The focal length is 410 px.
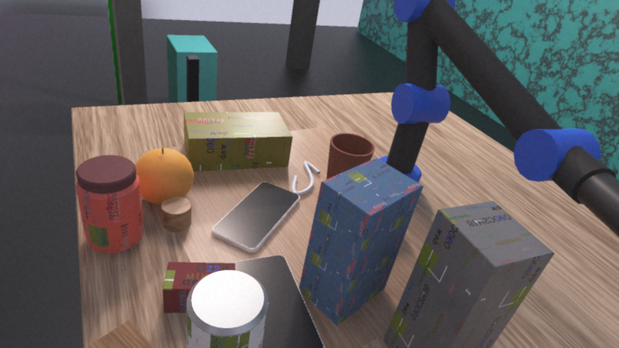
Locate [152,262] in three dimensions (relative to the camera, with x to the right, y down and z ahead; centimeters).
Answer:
(-19.6, 11.0, 51.1)

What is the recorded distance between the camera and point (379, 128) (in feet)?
3.075

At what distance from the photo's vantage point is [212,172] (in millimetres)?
688

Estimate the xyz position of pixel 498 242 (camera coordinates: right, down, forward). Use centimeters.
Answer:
(15.6, 5.6, 33.8)

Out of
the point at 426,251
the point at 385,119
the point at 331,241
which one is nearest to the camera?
the point at 426,251

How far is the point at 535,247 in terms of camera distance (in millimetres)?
339

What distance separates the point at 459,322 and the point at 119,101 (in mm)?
2761

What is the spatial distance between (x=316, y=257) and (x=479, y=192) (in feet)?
1.457

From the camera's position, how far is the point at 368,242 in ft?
1.352

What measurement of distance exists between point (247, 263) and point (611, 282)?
0.541 m

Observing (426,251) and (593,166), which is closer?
(426,251)

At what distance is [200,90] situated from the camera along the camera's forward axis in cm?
249.9

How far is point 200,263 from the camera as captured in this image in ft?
1.537

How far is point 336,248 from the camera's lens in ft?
1.419

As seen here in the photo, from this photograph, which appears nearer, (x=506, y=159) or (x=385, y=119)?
(x=506, y=159)

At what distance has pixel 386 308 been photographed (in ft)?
1.665

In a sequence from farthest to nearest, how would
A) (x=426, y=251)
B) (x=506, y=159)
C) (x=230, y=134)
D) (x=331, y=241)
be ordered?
(x=506, y=159) > (x=230, y=134) > (x=331, y=241) > (x=426, y=251)

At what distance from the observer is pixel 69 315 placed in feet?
4.662

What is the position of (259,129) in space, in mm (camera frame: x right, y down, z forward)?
(-86, -77, 708)

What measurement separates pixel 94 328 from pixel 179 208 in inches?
6.97

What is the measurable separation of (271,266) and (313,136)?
388mm

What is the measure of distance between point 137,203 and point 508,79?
0.497m

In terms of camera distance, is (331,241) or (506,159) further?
(506,159)
